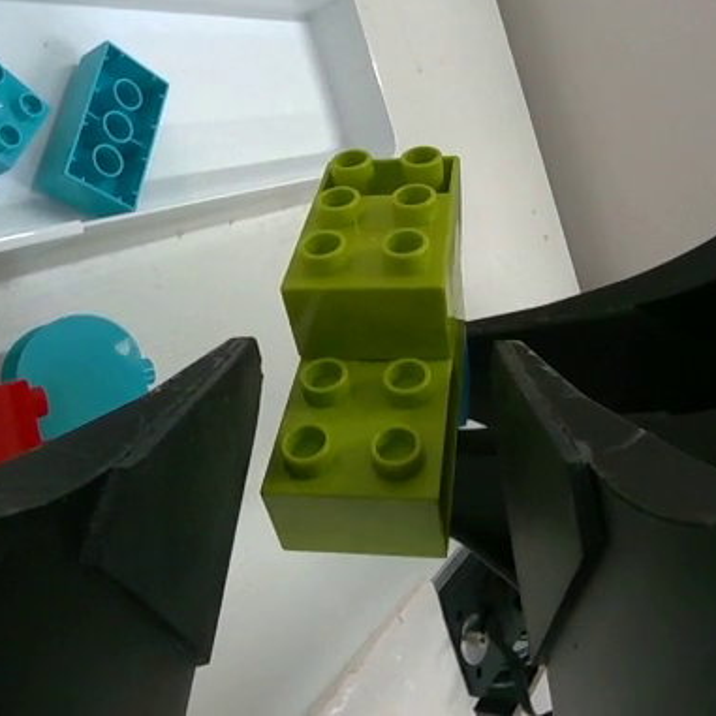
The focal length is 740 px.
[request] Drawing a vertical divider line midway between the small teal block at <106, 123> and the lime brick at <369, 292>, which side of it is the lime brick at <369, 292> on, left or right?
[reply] right
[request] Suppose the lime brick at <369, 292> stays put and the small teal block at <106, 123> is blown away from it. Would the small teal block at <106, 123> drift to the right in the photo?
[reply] no
